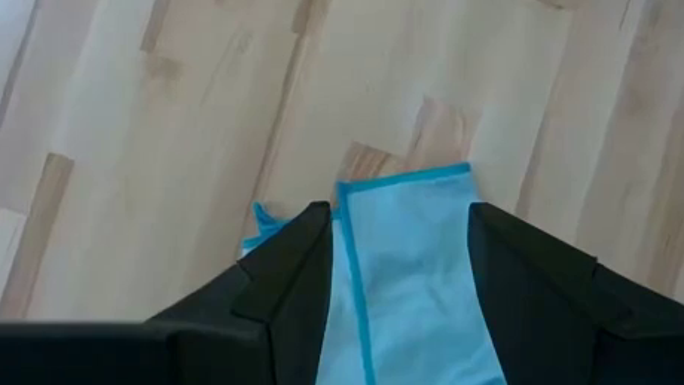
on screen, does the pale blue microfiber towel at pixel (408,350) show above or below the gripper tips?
below

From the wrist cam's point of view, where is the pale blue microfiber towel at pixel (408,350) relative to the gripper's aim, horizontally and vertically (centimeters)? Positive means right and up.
[2, -20]

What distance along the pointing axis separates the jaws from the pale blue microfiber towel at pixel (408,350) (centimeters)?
17

